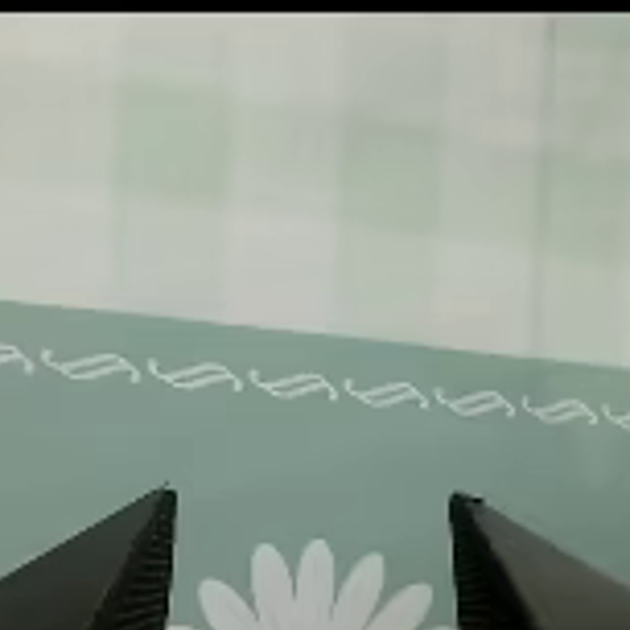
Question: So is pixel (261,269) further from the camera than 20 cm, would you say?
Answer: yes

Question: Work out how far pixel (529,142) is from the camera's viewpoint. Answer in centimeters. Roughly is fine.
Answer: 38

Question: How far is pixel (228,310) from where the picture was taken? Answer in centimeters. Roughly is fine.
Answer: 35

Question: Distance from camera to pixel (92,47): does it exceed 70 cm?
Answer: no

